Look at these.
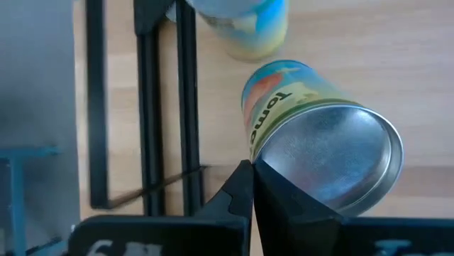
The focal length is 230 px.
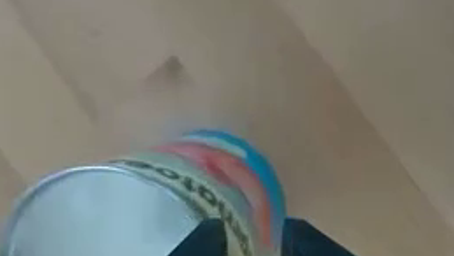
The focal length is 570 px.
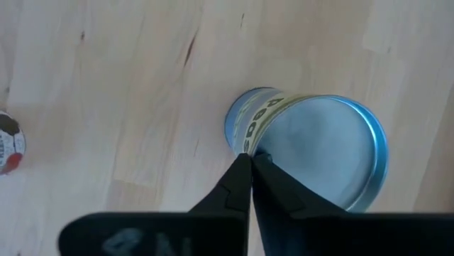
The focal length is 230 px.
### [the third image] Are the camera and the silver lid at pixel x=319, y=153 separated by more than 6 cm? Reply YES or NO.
YES

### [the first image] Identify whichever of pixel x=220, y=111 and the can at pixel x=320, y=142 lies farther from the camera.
Pixel x=220, y=111 is further.

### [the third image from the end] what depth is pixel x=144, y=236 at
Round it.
I'd say 4 cm.

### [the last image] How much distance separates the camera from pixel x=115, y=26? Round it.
Estimated at 19 cm.

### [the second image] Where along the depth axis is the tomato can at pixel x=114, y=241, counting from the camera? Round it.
14 cm from the camera.

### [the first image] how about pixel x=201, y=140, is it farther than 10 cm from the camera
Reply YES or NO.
YES

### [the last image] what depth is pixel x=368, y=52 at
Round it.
I'd estimate 20 cm.

